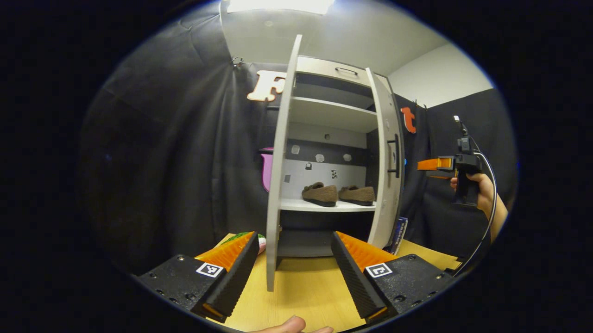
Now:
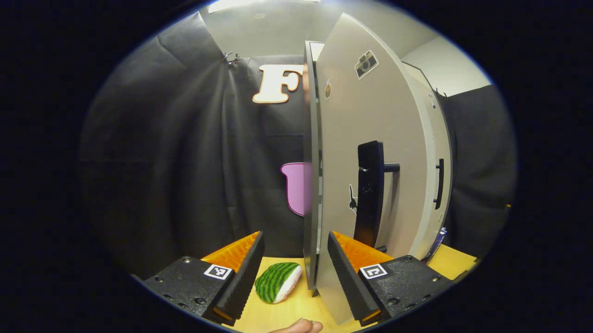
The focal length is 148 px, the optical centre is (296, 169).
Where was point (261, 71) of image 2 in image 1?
[258, 75]
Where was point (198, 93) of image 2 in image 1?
[206, 87]
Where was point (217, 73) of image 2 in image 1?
[223, 72]
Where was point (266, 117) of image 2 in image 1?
[255, 111]
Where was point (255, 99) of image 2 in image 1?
[249, 96]
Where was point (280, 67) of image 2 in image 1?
[274, 73]
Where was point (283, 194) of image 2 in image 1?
[259, 174]
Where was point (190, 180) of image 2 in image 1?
[188, 147]
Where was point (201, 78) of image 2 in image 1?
[210, 77]
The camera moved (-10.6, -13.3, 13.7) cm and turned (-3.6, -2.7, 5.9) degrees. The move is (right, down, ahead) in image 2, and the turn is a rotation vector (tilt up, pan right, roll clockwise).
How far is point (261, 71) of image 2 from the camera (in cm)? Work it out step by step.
In image 1: (258, 75)
Lens distortion: too large to triangulate
Depth by eye ≈ 60.6 cm
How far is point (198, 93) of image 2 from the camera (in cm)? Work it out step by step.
In image 1: (206, 87)
Lens distortion: too large to triangulate
Depth by eye ≈ 39.7 cm
